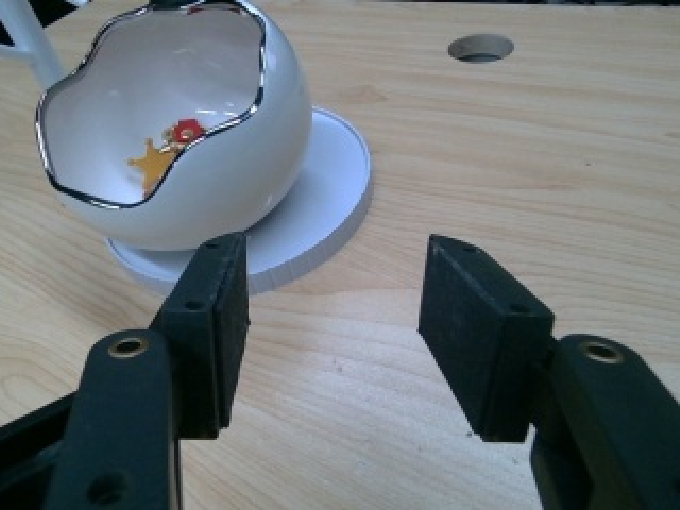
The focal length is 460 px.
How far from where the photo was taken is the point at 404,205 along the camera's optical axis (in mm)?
267

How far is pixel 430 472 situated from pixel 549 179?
0.17 metres

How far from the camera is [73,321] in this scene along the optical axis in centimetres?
23.7

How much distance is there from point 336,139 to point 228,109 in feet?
0.23

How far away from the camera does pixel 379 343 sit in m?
0.21

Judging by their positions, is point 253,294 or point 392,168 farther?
point 392,168

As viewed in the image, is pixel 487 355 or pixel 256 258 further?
pixel 256 258

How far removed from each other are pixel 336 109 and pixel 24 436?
0.32 m

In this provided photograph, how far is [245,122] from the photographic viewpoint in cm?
18.0

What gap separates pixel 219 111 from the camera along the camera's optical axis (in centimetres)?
28.1

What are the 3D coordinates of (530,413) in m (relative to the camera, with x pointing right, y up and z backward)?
(0.032, -0.027, -0.080)

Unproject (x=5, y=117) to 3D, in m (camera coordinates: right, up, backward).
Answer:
(-0.319, 0.131, -0.411)

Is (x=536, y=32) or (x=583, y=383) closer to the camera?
(x=583, y=383)

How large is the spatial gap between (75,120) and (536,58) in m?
0.32

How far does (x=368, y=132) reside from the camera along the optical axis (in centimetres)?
31.8

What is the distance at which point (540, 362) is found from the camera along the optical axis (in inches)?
3.04

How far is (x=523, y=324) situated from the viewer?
0.07m
